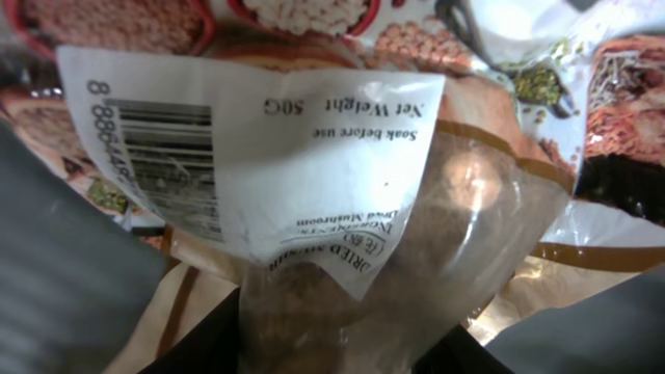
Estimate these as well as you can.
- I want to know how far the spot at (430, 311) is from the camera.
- 3.0 inches
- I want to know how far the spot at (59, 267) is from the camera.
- 4.4 inches
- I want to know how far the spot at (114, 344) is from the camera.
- 4.9 inches
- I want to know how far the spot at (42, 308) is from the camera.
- 4.7 inches
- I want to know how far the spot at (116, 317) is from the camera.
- 4.7 inches
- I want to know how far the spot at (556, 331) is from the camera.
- 4.5 inches
